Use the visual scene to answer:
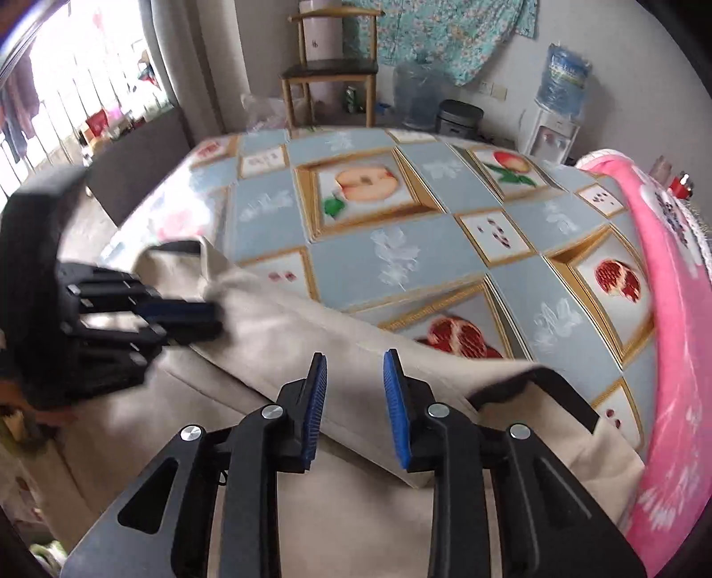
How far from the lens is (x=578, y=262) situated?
0.20m

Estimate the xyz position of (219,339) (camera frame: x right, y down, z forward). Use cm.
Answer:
(-8.8, 3.0, 16.5)

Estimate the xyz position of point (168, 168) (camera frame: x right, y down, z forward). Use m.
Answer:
(-0.931, -0.634, 1.047)

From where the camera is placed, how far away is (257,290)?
0.591 ft

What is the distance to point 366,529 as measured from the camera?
9.9cm

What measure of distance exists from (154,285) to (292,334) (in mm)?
160

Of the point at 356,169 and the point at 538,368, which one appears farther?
the point at 356,169

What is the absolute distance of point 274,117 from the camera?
112.7 centimetres

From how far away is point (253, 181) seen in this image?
11.57 inches

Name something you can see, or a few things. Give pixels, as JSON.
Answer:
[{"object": "pale cylinder", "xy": [317, 31]}]

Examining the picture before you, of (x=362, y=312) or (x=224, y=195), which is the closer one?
(x=362, y=312)

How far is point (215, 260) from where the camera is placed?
7.34 inches

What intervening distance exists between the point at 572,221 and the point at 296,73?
1.14 meters

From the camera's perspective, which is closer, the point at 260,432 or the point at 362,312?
the point at 260,432

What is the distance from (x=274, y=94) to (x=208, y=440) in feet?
5.62

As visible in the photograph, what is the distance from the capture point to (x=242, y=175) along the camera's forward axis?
0.996 feet

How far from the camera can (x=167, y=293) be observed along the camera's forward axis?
0.20m

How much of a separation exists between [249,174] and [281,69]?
57.46 inches
